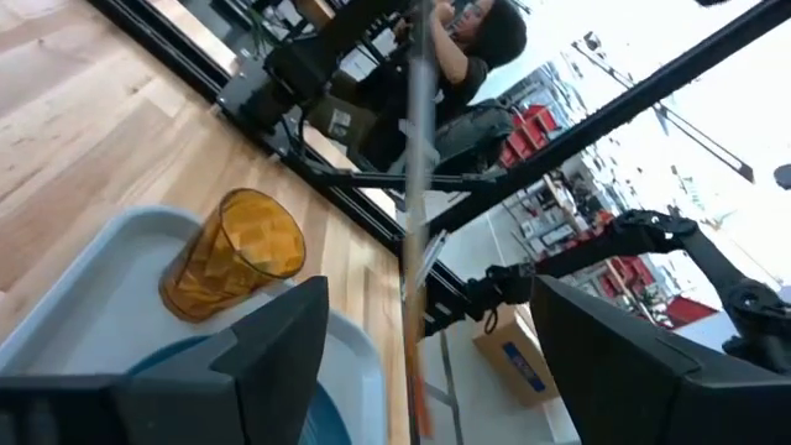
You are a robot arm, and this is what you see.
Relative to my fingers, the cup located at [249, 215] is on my left.
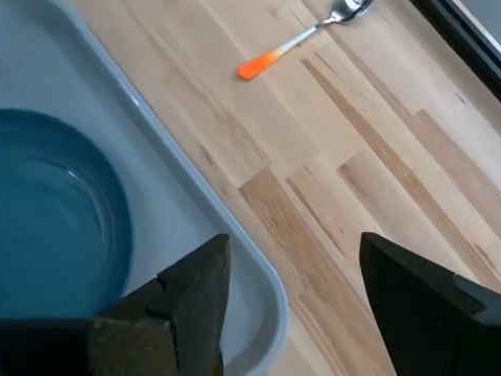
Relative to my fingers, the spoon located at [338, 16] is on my right.
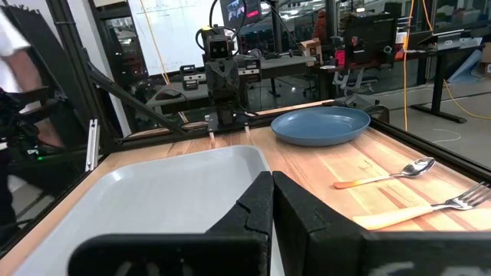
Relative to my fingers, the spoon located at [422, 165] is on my right.
